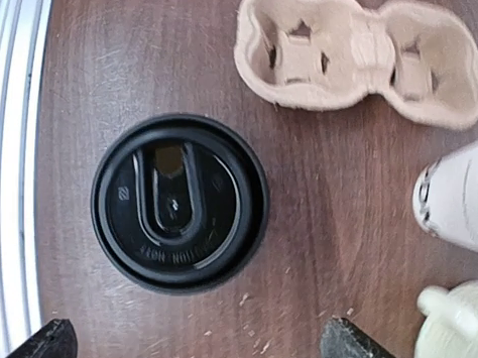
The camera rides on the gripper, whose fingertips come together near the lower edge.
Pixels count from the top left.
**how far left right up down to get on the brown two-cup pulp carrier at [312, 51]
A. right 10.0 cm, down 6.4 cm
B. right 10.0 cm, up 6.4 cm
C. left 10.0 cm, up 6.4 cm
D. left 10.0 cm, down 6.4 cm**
B

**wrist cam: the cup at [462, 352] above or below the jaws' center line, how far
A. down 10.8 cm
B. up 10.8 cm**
A

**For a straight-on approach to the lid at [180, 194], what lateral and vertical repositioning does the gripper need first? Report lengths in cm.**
Left 0.8 cm, up 1.3 cm

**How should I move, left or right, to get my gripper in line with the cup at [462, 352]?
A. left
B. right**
B

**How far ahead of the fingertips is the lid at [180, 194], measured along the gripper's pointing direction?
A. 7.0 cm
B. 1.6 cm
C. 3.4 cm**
A

